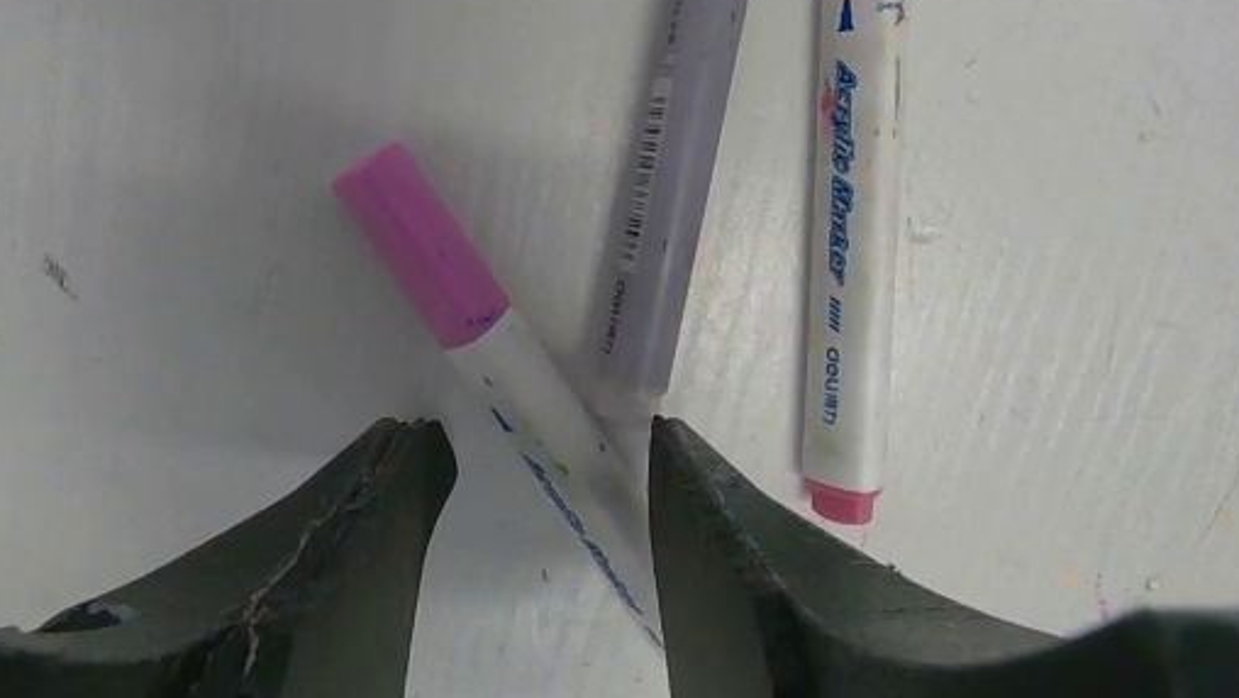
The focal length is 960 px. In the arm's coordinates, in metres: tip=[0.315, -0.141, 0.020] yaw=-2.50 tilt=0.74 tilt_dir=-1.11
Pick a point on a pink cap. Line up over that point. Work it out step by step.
Pink cap: at (389, 194)
Where the gripper would land: (533, 440)
Gap right in the picture ≈ -0.020 m
Gap up in the picture ≈ 0.038 m
Picture right, in the arm's axes = (cos(yaw), sin(yaw)) = (cos(-2.50), sin(-2.50)) = (-0.801, -0.598)
Picture up, in the arm's axes = (-sin(yaw), cos(yaw)) = (0.598, -0.801)
Move = gap right · picture right + gap up · picture up = -0.020 · (-0.801, -0.598) + 0.038 · (0.598, -0.801) = (0.039, -0.018) m
New position = tip + move = (0.315, -0.141) + (0.039, -0.018) = (0.354, -0.159) m
Length of the move = √(0.039² + (-0.018)²) = 0.043 m
Already lined up (within 0.02 m)? 0.043 ≥ 0.02, so no
